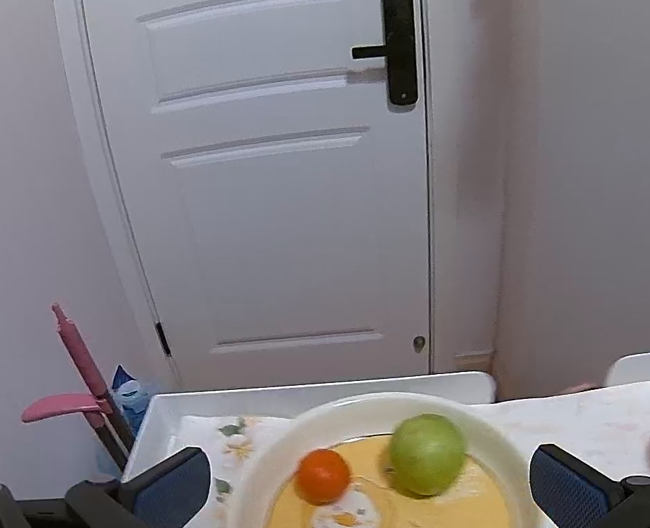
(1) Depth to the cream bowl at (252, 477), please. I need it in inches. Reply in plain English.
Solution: Relative to the camera, the cream bowl at (252, 477) sits at a depth of 12.4 in.
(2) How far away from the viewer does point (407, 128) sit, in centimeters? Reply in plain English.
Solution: Seen from the camera, point (407, 128) lies at a depth of 113.9 cm.
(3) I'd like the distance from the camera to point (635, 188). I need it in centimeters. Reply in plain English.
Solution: From the lens, point (635, 188) is about 59.2 cm away.
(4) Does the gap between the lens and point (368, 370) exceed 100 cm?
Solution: Yes.
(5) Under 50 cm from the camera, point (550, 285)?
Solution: No.
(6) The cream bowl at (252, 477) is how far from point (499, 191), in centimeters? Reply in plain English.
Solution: distance from point (499, 191) to the cream bowl at (252, 477) is roughly 105.9 cm
